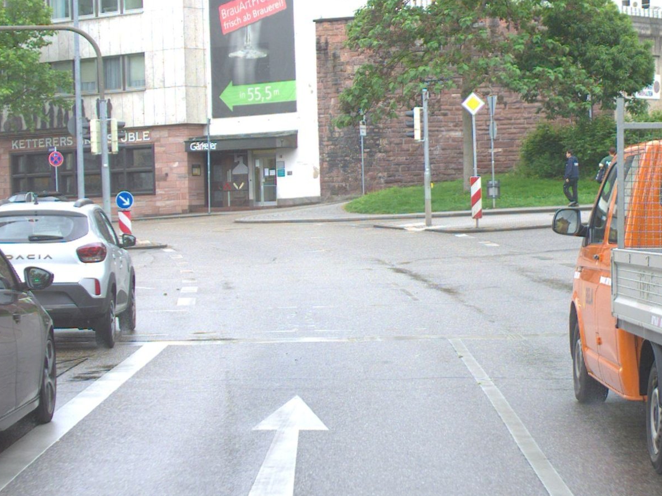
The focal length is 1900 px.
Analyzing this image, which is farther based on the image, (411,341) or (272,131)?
(272,131)

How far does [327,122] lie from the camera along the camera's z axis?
7780 centimetres

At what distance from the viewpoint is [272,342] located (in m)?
19.5

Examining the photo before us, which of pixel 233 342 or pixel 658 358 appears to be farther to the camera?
pixel 233 342

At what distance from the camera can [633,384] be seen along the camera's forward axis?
1171 cm

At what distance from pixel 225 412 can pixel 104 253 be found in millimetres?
5411

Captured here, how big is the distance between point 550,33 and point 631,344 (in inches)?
2001

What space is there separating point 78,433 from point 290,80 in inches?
2644

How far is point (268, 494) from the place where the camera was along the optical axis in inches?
399

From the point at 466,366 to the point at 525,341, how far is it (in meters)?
2.61

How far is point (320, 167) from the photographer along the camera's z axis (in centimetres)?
7818

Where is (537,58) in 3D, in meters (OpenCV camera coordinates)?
(7.22, -6.59, 66.28)

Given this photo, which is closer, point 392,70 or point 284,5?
point 392,70

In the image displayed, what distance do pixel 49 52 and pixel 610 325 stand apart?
228 feet

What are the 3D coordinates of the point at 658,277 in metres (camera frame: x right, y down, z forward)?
(1.90, 0.17, 10.98)

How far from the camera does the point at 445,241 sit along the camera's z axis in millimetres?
41878

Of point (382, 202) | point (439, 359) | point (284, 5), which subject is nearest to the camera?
point (439, 359)

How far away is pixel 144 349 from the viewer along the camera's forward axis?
18.9 m

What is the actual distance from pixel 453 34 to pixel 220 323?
4304 centimetres

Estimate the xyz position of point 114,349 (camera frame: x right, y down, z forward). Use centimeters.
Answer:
(-210, 98, 1850)

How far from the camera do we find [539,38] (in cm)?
6097

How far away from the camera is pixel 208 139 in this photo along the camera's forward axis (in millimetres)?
80100

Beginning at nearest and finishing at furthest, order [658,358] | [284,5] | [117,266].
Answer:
[658,358] → [117,266] → [284,5]
